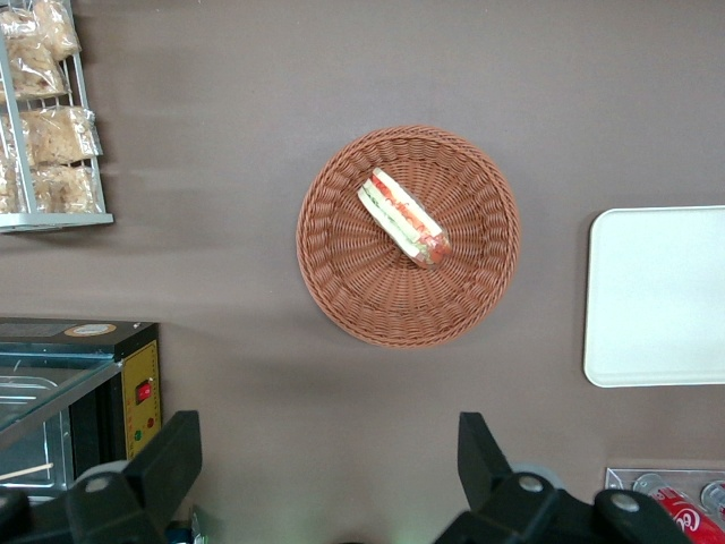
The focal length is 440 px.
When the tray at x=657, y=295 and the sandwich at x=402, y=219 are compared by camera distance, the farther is the tray.
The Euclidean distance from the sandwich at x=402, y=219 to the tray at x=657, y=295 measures 41 centimetres.
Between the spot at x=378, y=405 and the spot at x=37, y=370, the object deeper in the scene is the spot at x=378, y=405.
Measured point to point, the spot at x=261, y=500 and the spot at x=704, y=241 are 77 centimetres apart.
